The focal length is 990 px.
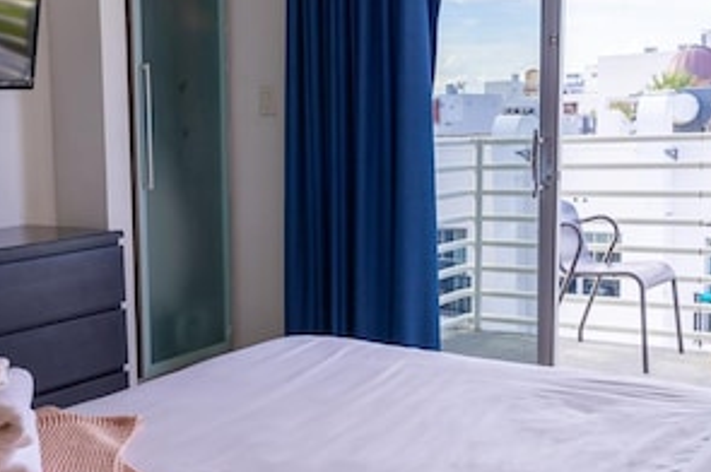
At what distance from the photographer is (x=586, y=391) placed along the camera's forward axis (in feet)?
7.08

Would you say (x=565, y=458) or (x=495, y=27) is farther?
(x=495, y=27)

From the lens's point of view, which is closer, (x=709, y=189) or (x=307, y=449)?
(x=307, y=449)

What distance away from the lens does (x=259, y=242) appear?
427 cm

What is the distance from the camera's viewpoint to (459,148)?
399 cm

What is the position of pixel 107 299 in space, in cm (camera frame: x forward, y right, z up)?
(332, -85, -22)

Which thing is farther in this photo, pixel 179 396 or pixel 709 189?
pixel 709 189

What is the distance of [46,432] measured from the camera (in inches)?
69.5

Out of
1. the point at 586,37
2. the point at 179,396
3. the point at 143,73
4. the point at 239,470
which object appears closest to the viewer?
the point at 239,470

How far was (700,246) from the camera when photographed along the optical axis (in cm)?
556

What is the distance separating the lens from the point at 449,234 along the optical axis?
408 centimetres

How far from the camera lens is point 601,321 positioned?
5761 mm

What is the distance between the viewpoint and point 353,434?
185 centimetres

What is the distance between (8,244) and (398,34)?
166 centimetres

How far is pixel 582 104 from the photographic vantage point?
5388 mm

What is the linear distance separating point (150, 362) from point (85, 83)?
3.68 ft

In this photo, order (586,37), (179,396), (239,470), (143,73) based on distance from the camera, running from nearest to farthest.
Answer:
1. (239,470)
2. (179,396)
3. (143,73)
4. (586,37)

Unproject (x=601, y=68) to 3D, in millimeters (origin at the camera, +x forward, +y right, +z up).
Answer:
(5437, 1266, 877)

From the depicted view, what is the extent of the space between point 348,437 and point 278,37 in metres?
2.61

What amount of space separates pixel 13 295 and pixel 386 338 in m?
1.51

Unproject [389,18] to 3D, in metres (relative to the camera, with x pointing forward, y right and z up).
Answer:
(3.79, 0.12, 0.82)

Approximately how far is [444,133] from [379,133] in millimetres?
293

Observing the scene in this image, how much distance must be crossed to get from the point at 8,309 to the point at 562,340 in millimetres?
3380
